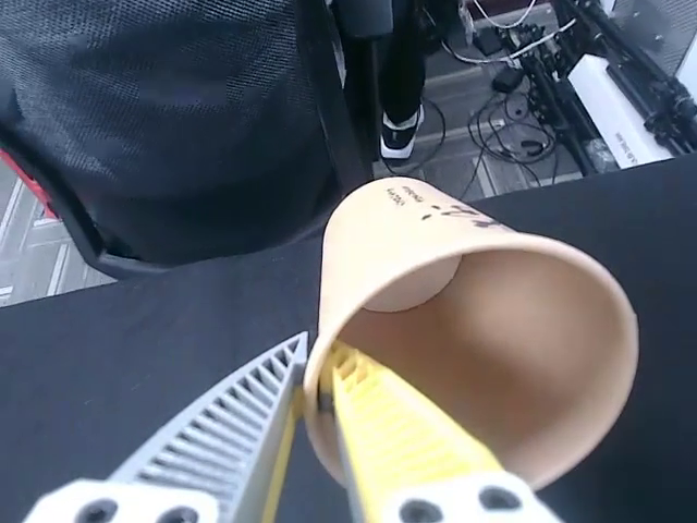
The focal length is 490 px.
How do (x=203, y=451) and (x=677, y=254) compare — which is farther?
(x=677, y=254)

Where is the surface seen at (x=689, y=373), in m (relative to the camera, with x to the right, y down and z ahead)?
(0.189, 0.063, 0.264)

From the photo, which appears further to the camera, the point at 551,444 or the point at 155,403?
the point at 155,403

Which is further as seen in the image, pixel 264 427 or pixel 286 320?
pixel 286 320

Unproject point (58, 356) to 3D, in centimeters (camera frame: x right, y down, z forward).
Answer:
(-19.3, 7.0, 34.5)

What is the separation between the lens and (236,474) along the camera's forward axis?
83 millimetres

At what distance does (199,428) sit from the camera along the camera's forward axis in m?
0.093

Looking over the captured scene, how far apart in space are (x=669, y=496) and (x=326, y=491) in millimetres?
171

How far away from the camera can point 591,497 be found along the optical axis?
0.805 feet

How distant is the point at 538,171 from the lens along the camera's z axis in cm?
127.9

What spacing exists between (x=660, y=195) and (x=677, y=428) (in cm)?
14.6

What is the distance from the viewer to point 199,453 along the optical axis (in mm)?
87

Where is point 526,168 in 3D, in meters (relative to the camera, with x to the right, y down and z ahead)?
(0.496, -0.228, 1.292)

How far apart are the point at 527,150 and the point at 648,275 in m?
1.102

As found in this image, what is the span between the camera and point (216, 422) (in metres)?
0.094

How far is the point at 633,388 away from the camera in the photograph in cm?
26.7

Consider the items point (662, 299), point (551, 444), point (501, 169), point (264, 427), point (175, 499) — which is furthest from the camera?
point (501, 169)

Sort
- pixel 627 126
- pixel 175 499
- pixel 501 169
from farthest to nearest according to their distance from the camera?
1. pixel 501 169
2. pixel 627 126
3. pixel 175 499

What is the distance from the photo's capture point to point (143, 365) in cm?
33.0

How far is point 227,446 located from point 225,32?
47.4 centimetres

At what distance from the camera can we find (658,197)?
31.7 cm

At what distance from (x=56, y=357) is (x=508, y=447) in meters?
0.316

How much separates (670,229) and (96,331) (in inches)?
15.09
